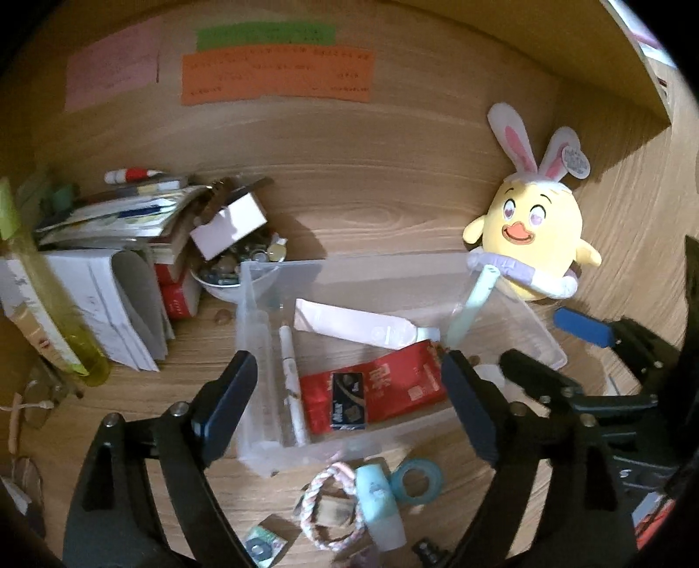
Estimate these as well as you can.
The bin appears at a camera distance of 26.1 centimetres.
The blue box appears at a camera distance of 19.3 centimetres.
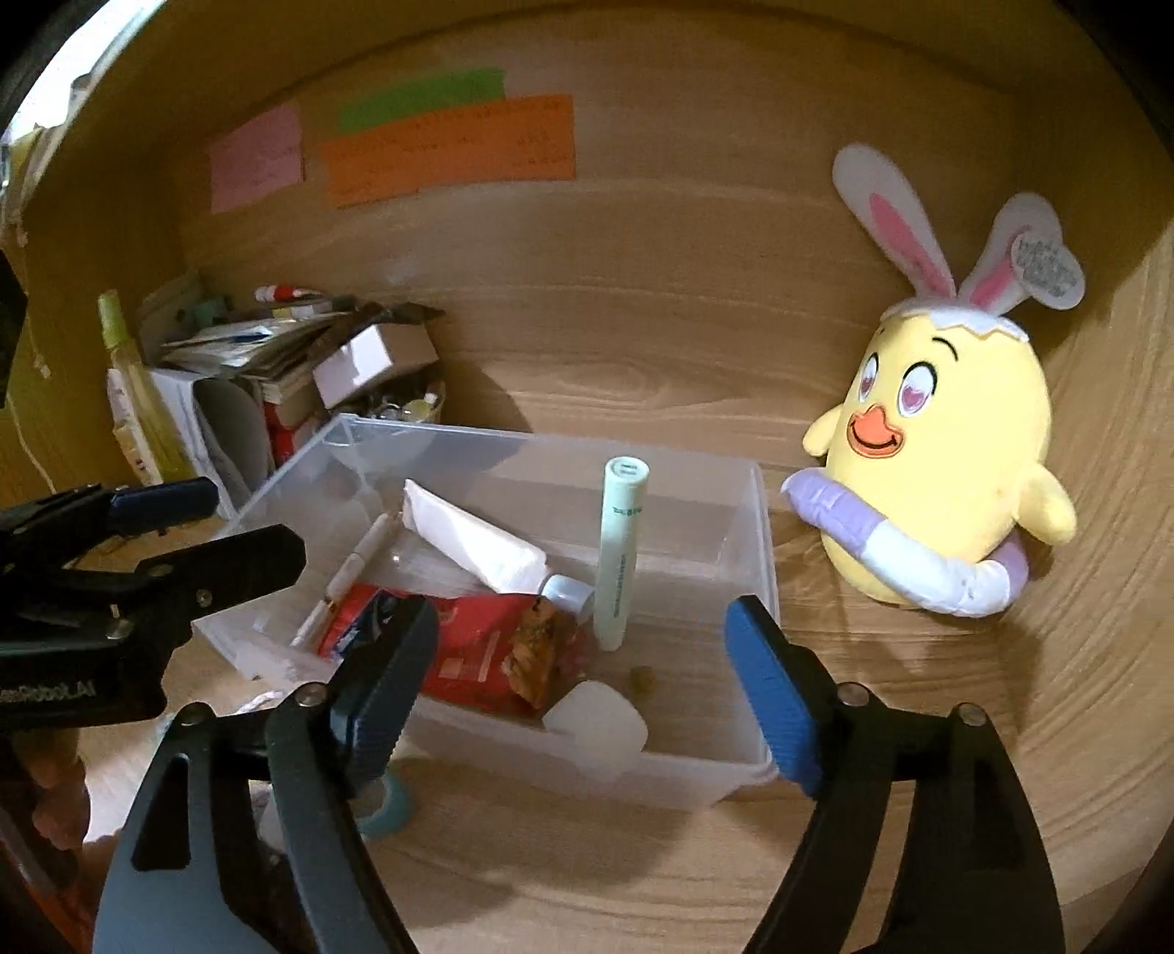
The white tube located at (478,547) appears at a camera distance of 25.4 centimetres.
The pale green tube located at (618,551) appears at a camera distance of 17.3 centimetres.
